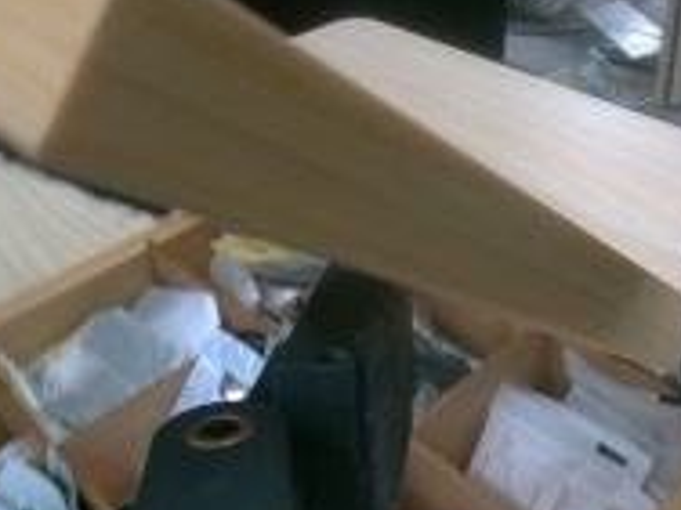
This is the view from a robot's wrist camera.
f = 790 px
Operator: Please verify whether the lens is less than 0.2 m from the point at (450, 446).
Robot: no
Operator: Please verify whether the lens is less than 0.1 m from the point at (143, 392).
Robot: no
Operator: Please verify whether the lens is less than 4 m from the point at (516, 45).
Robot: yes
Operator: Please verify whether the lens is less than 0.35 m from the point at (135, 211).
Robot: no
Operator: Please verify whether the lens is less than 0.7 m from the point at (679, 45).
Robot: no
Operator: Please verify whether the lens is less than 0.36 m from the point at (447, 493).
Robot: yes
